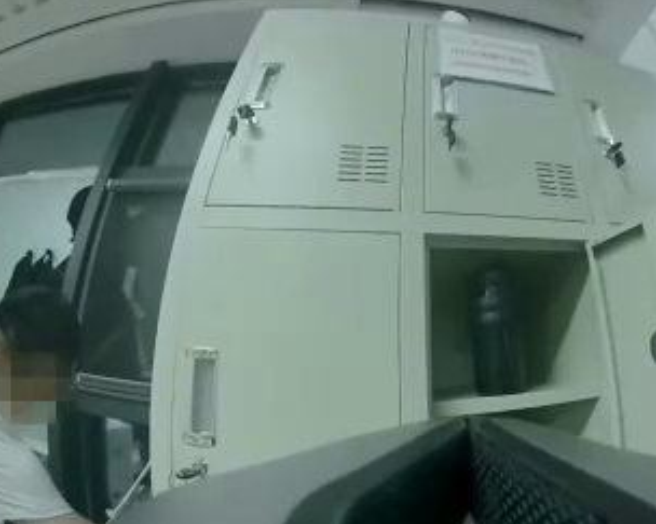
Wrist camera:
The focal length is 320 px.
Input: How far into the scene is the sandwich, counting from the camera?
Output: There isn't a sandwich in this view.
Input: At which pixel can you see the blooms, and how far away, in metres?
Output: I can't tell, because I don't see any blooms.
